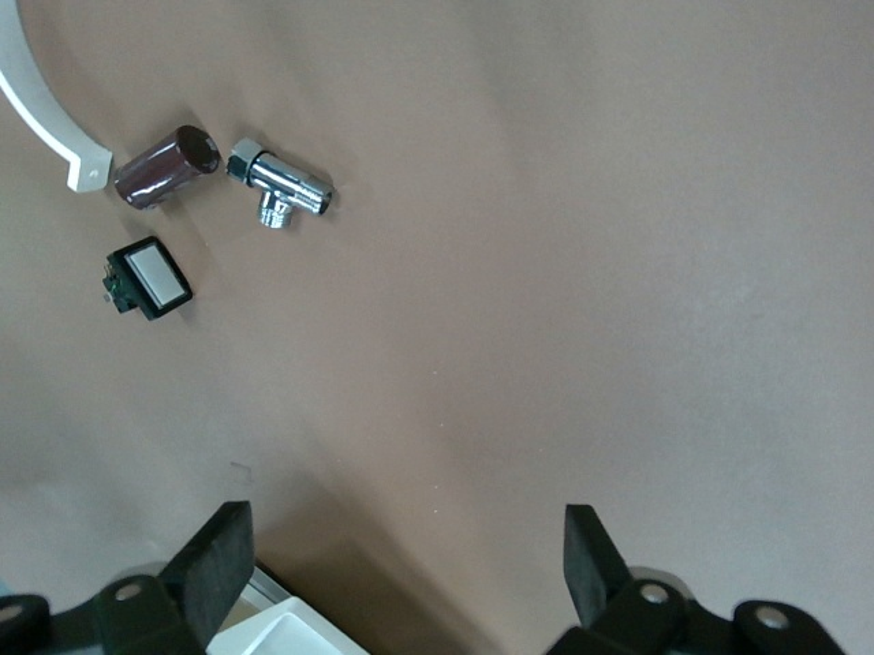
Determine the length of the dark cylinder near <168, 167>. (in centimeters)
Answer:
7 centimeters
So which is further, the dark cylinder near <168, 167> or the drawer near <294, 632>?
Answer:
The drawer
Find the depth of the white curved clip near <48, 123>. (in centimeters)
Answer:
32 centimeters
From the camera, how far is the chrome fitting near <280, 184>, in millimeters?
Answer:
297 millimeters
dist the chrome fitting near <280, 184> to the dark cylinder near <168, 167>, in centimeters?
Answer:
7 centimeters
